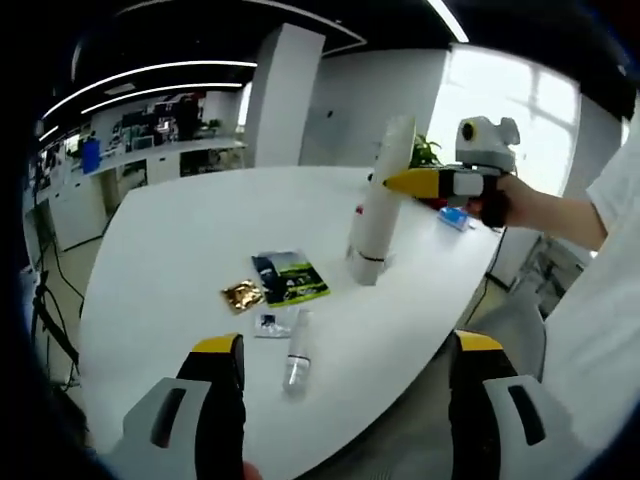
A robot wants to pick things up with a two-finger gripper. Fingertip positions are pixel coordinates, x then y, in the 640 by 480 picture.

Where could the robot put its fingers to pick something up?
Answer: [[282, 347], [316, 354]]

